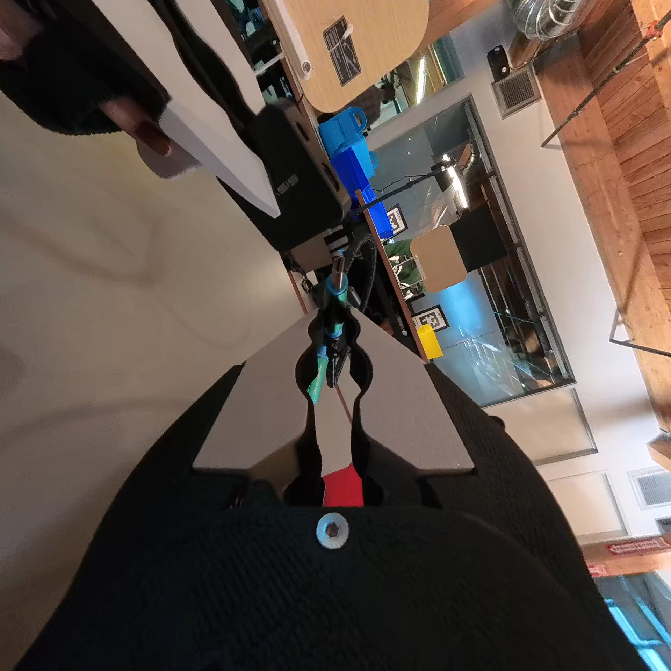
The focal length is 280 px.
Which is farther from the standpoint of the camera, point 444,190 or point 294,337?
point 444,190

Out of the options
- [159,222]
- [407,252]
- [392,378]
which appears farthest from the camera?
[407,252]

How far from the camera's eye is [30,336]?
0.471 feet

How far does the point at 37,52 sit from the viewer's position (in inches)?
4.06

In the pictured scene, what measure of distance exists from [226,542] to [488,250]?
1.690m

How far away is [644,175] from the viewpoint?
2779 millimetres

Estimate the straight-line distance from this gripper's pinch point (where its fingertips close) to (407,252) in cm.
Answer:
233.7

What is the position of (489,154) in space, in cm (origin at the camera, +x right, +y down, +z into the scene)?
(182.6, -214.1, 333.9)

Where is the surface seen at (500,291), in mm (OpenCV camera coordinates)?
(2127, -562, 3634)

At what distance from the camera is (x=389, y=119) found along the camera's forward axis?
368.5 centimetres

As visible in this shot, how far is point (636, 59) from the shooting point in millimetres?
2438

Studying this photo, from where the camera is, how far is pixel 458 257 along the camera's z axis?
1.572 m

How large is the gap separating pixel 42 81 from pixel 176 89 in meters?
0.049

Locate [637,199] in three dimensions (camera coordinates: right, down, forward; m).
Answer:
(3.163, -1.423, 2.951)

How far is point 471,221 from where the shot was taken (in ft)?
4.834

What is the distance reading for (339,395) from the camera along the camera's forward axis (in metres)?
0.543

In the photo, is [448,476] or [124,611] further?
[448,476]

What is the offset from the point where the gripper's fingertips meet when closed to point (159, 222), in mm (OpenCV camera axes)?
(-162, -91, 106)

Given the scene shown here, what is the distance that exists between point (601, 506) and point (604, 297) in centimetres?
273.5

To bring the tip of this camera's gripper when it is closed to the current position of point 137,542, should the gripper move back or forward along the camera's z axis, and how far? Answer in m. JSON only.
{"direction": "back", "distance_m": 0.101}

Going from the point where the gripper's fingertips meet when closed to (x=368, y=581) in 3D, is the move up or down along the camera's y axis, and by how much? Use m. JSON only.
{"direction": "down", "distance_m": 0.052}

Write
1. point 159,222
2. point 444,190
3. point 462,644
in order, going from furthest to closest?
1. point 444,190
2. point 159,222
3. point 462,644

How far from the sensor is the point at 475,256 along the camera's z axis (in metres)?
1.513

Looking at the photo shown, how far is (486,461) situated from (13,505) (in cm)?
18.3

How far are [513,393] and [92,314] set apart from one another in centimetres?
447.5

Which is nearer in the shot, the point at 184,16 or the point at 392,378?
the point at 392,378

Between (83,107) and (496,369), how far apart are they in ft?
14.250
